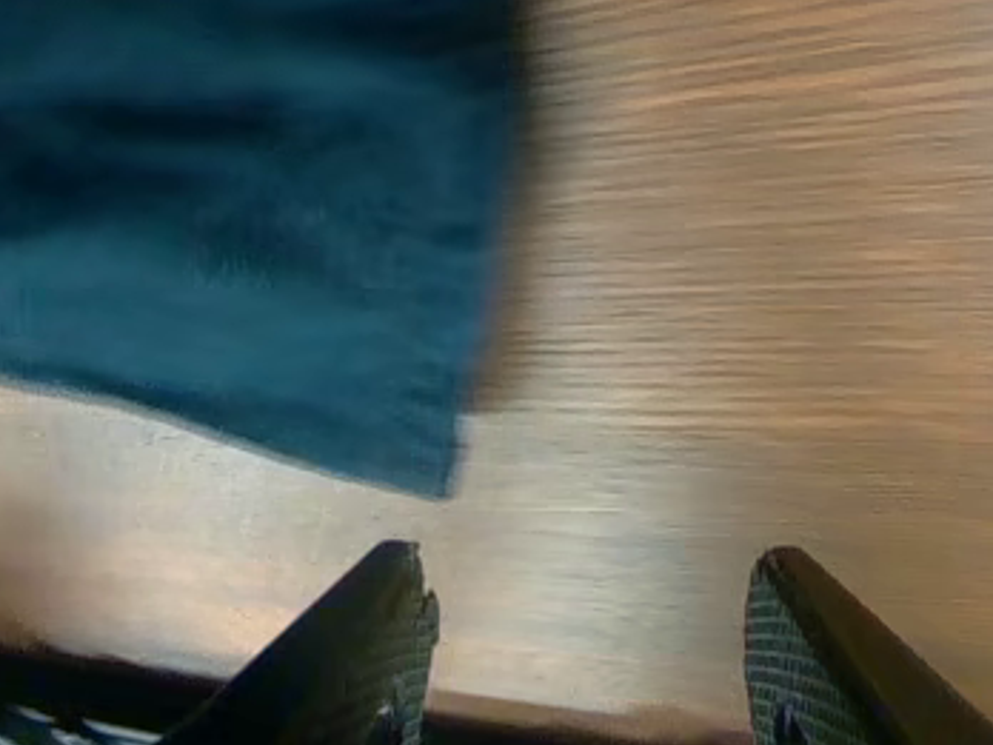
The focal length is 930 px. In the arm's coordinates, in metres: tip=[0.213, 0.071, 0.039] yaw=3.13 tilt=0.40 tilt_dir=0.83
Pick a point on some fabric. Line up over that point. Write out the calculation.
Fabric: pixel (101, 67)
Going straight down, the gripper lands at: (684, 261)
Offset right in the picture ≈ -0.083 m
Offset up in the picture ≈ 0.022 m
Picture right, in the arm's axes = (cos(yaw), sin(yaw)) = (cos(3.13), sin(3.13)) = (-1.000, 0.012)
Picture up, in the arm's axes = (-sin(yaw), cos(yaw)) = (-0.012, -1.000)
Move = offset right * picture right + offset up * picture up = -0.083 * (-1.000, 0.012) + 0.022 * (-0.012, -1.000) = (0.083, -0.023) m
Target = tip + move = (0.213, 0.071) + (0.083, -0.023) = (0.296, 0.048) m
Distance to move = sqrt(0.083^2 + (-0.023)^2) = 0.086 m
Lined up already (within 0.02 m)? 0.086 >= 0.02, so no
